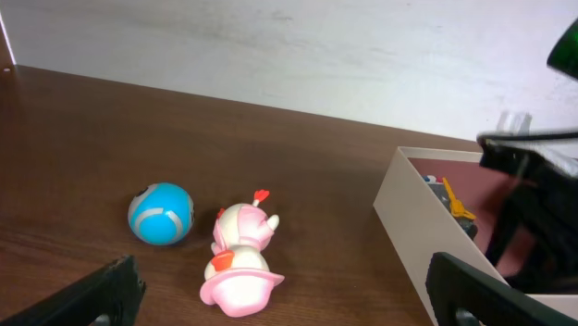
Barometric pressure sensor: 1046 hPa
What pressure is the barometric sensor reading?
The barometric pressure sensor reads 1046 hPa.
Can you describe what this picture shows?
A blue and white ball and a pink and white toy sit on a dark brown wooden surface, with a white-sided box holding some items on the right, a pale wall behind, and dark gripper parts at the bottom edges.
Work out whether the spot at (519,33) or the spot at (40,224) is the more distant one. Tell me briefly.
I'd go with the spot at (519,33).
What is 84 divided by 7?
84 divided by 7 is 12.
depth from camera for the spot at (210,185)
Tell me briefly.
It's about 0.385 m away.
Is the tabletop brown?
Yes, the tabletop is dark brown.
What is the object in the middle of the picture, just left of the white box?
It is a pink and white plush or rubber toy with red-orange details.
